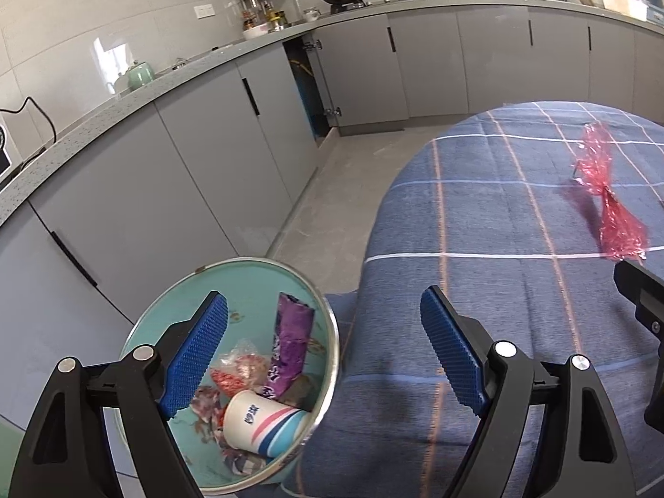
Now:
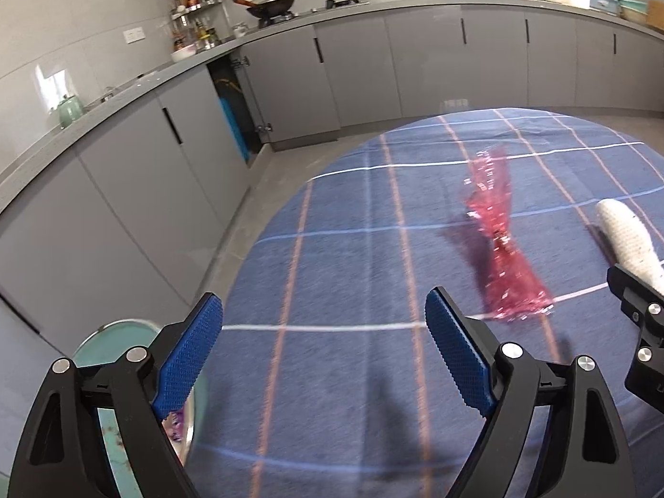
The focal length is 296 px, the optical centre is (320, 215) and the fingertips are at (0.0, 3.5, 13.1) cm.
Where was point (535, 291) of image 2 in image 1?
[637, 237]
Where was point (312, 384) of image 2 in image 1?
[482, 302]
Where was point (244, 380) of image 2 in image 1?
[413, 302]
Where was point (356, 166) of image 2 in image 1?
[474, 133]
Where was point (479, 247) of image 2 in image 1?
[586, 204]
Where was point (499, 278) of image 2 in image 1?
[610, 223]
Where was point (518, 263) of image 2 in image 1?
[623, 213]
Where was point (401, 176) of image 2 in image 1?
[514, 144]
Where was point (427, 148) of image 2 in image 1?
[530, 126]
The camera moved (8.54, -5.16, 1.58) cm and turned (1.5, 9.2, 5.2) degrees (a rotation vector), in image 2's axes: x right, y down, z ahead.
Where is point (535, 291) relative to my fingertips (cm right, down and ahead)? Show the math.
Same point in image 1: (637, 237)
Lens distortion: too large to triangulate
Estimated depth ≈ 15.1 cm
Right of the camera ≈ 14.1 cm
Down from the camera ≈ 5.0 cm
Offset = (right, down, depth) - fingertips = (14.1, 5.0, 15.1) - (0.0, 3.5, 13.1) = (14.1, 1.5, 2.0) cm
Between the fingers? no
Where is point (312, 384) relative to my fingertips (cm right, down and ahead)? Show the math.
Same point in image 1: (482, 302)
Lens distortion: too large to triangulate
Estimated depth ≈ 15.9 cm
Right of the camera ≈ -0.5 cm
Down from the camera ≈ 10.3 cm
Offset = (right, down, depth) - fingertips = (-0.5, 10.3, 15.9) - (0.0, 3.5, 13.1) = (-0.5, 6.8, 2.8) cm
Between the fingers? no
